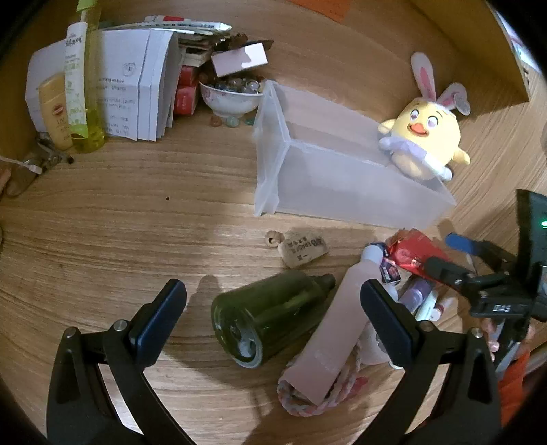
Which sits in front relative to the camera, the yellow chick plush at pixel (424, 137) or pixel (339, 292)?
Pixel (339, 292).

What's the distance from my viewpoint to the pink tube at pixel (335, 329)?
11.0 cm.

In this image, which is closer: the wooden tag at pixel (301, 250) or the dark green bottle at pixel (270, 318)?
The dark green bottle.

Compare pixel (288, 206) with pixel (161, 384): which one is closer to the camera?
Pixel (161, 384).

How far away from the viewer does pixel (131, 326) sit?
6.1 cm.

